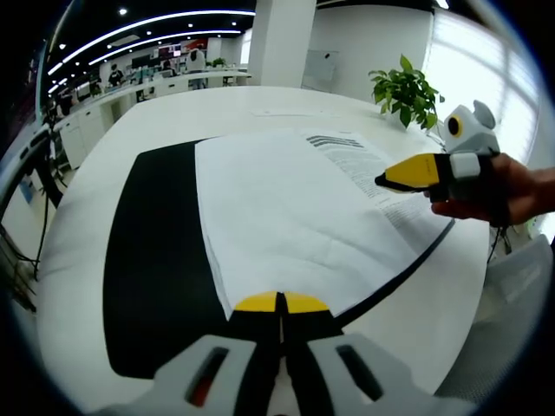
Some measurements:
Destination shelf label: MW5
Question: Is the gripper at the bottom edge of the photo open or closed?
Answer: The gripper at the bottom edge appears to be closed.

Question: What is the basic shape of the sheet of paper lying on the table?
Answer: Rectangular

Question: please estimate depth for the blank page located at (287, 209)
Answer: 183 mm.

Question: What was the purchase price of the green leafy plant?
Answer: The photo cannot show that.

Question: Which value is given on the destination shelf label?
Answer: The destination shelf label gives the value MW5.

